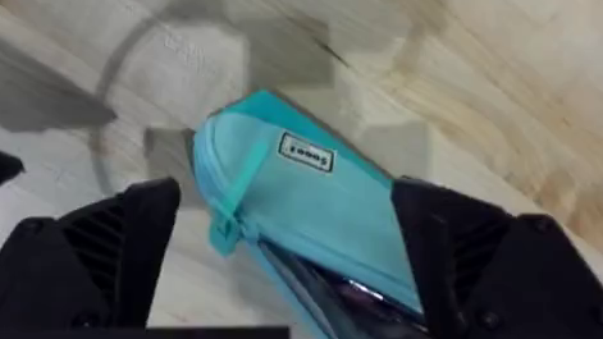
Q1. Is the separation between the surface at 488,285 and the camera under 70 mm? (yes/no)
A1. No

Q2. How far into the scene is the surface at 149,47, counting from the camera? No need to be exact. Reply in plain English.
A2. Around 277 mm.

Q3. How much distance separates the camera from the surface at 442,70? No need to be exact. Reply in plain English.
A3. It's about 307 mm away.

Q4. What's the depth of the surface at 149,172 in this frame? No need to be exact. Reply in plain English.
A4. Around 298 mm.

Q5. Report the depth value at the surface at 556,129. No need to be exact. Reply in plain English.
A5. Roughly 332 mm.

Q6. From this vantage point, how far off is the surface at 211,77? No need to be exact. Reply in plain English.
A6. Its depth is about 287 mm.

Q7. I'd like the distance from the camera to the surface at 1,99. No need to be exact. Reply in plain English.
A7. 272 mm from the camera.

